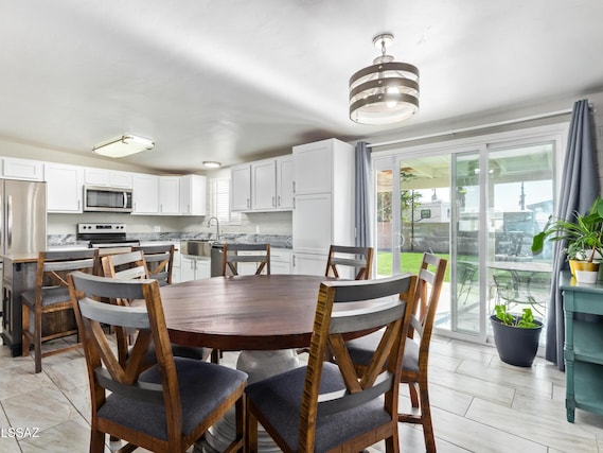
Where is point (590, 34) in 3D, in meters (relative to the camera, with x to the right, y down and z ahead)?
(1.70, -1.13, 1.92)

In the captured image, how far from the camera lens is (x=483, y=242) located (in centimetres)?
330

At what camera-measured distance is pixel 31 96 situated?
271 cm

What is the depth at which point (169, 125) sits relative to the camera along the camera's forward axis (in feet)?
11.5

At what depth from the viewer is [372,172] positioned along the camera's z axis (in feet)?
12.9

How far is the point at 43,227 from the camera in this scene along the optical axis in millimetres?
4063

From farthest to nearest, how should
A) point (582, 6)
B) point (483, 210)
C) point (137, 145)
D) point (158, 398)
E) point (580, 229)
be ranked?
point (137, 145)
point (483, 210)
point (580, 229)
point (582, 6)
point (158, 398)

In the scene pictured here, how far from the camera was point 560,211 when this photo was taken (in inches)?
109

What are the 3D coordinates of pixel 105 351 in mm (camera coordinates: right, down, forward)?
(-690, 439, 1061)

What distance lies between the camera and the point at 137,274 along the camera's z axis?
6.18 feet

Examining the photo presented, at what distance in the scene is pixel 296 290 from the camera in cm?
193

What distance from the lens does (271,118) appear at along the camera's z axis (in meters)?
3.30

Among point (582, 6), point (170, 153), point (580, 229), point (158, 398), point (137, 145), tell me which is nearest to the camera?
point (158, 398)

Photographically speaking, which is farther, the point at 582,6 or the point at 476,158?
the point at 476,158

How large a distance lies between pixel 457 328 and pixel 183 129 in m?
3.83

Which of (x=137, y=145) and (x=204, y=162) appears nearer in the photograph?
(x=137, y=145)

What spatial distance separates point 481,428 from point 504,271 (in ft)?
6.05

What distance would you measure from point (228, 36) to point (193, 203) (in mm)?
4212

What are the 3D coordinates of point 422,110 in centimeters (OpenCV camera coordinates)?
(117, -113, 310)

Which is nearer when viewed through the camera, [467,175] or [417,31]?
[417,31]

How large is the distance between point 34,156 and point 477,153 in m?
5.89

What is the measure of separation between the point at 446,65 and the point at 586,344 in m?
2.07

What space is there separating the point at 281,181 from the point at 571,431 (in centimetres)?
353
